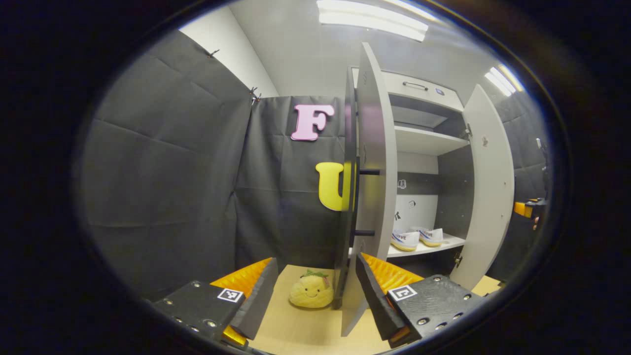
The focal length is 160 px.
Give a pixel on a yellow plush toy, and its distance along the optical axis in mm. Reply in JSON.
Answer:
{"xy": [310, 290], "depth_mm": 491}

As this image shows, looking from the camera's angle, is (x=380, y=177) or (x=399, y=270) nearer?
(x=399, y=270)

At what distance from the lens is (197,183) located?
0.66 m

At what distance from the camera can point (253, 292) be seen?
73mm

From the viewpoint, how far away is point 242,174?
101.8 cm

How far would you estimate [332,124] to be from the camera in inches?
42.24

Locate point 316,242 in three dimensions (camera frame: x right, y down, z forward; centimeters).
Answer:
(0.8, 46.5, 95.1)

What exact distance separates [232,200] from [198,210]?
0.31m

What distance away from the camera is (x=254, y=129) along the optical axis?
1081 millimetres

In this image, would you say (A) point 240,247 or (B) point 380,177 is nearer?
(B) point 380,177

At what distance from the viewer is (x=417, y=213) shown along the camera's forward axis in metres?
0.72

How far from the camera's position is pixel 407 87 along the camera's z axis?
47.0 cm

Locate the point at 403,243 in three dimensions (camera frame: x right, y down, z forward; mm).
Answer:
(306, 252, 443)

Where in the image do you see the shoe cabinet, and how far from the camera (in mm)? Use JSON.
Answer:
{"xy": [426, 143], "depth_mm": 550}

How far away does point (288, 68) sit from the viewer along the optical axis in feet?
6.70

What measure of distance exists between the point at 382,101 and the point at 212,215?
3.167 ft

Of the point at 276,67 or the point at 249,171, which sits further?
the point at 276,67

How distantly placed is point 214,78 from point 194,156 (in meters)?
0.59

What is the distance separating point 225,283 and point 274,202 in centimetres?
93.9
